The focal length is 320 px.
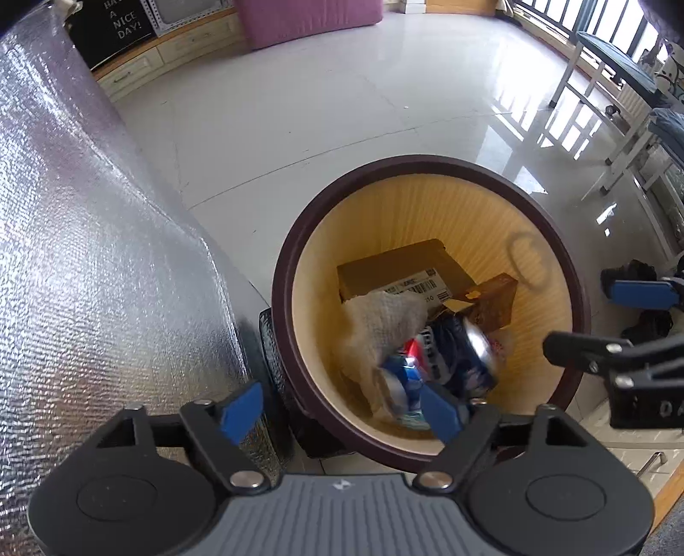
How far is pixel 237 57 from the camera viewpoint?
116.5 centimetres

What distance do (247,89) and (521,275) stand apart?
1.308 metres

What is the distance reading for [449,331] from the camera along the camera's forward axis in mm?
266

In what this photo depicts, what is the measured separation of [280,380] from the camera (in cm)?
47.3

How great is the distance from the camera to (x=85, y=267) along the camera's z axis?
0.515 ft

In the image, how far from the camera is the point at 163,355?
0.217 metres

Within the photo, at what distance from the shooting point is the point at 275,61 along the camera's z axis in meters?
1.119

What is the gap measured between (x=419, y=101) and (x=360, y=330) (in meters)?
1.074

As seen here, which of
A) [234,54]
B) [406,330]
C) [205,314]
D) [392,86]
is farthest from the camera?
[234,54]

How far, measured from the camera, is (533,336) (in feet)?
0.881

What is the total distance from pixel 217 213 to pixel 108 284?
0.756 metres

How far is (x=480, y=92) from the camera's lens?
1002 millimetres

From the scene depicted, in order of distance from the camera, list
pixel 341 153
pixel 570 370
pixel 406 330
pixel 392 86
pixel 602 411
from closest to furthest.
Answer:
pixel 570 370
pixel 406 330
pixel 602 411
pixel 341 153
pixel 392 86

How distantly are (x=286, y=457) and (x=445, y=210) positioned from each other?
0.354 m

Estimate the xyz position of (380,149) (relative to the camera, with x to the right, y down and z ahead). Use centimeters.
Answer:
(10.4, -50.0, 89.8)

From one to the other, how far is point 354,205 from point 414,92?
3.527 feet

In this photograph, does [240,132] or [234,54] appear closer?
[240,132]

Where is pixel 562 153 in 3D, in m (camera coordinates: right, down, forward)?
(0.811, -0.595, 0.897)

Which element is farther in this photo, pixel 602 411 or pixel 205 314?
pixel 602 411

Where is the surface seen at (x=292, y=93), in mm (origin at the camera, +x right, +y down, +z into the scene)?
(-208, -842, 1019)

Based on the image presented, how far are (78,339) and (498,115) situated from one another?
1339mm

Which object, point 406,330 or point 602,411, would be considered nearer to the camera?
point 406,330

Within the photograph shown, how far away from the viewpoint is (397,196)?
279 millimetres
